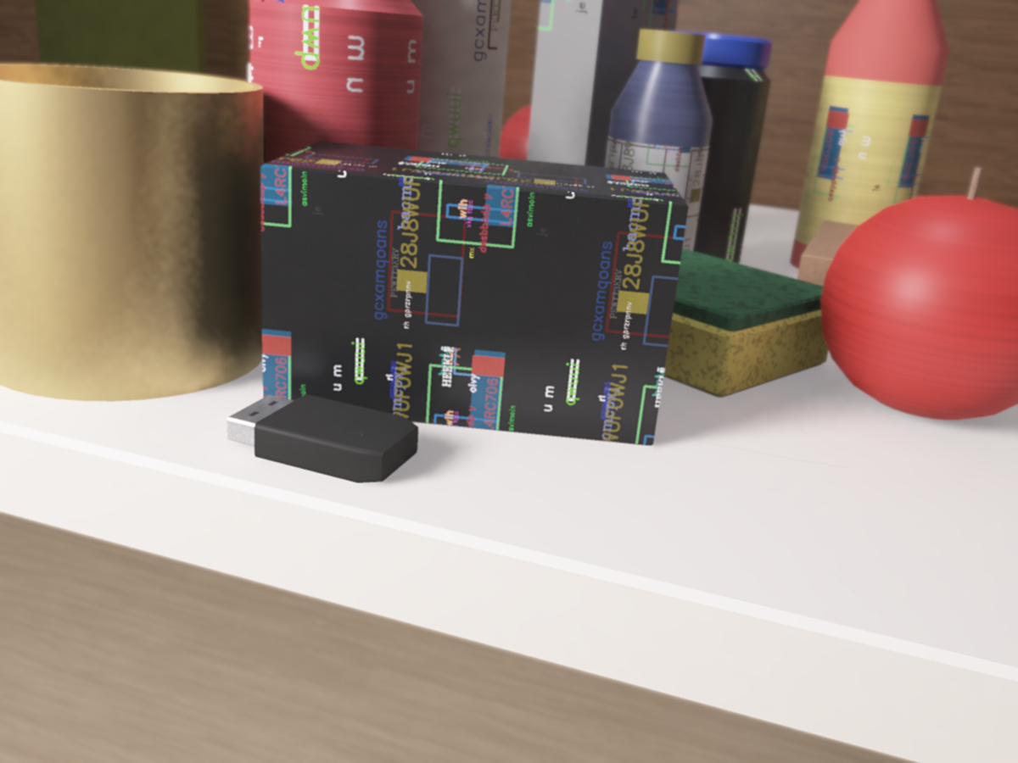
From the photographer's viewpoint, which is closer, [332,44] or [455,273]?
[455,273]

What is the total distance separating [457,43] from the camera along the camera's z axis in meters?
0.368

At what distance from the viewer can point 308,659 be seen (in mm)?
1603

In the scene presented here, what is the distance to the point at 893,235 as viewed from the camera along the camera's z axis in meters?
0.306

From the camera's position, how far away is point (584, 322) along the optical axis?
27.5 centimetres

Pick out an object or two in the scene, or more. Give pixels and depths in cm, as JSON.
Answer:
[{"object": "plug", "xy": [326, 437], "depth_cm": 25.0}]

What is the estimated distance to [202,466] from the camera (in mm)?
251

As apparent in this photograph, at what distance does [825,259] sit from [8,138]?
1.063 feet

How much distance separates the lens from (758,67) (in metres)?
0.476

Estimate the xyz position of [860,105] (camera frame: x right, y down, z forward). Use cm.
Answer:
(18.6, -14.6, 49.9)

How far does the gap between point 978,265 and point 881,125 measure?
23.7cm

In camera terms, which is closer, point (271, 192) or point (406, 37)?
point (271, 192)

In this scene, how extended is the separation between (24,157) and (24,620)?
5.319 feet

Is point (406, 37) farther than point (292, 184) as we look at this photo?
Yes

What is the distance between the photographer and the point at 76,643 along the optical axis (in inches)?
62.70

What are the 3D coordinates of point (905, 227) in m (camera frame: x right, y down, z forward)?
(0.128, -0.050, 0.305)

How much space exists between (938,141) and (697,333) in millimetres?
3359

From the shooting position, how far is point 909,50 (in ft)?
1.586
